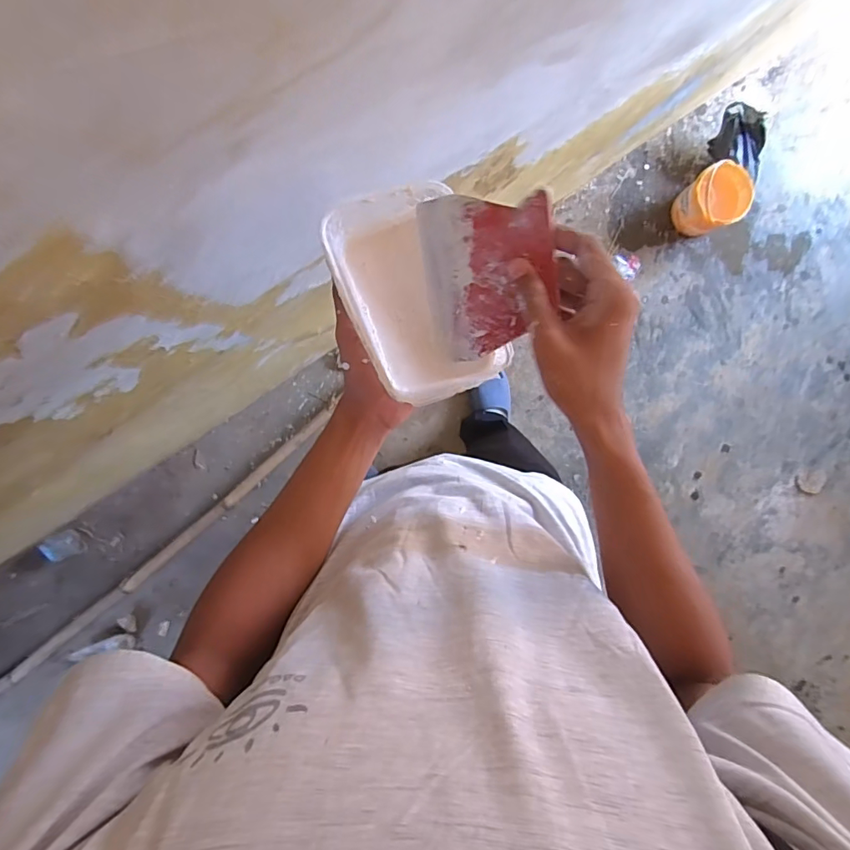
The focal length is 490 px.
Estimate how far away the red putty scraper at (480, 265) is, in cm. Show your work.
Endpoints: (468, 196), (468, 361)
Physical span: about 12.4 cm
Apparent span = 361 - 196 = 165 px
Distance = focal length * physical span / apparent span = 490 * 12.4 / 165 = 36.8 cm
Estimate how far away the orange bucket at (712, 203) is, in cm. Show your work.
Endpoints: (680, 235), (746, 170)
Physical span: about 26.7 cm
Apparent span = sqrt((746 - 680)^2 + (235 - 170)^2) = 93 px
Distance = focal length * physical span / apparent span = 490 * 26.7 / 93 = 140.7 cm
